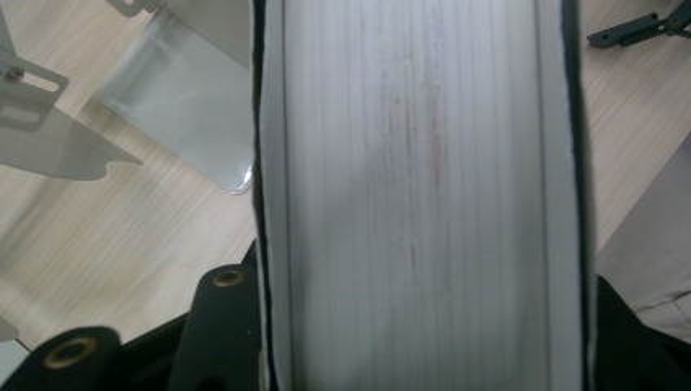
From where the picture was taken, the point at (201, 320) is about 6.7 centimetres away.
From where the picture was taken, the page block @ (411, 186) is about 5.8 centimetres away.
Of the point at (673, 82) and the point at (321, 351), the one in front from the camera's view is the point at (321, 351).
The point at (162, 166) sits 27.0 centimetres from the camera.
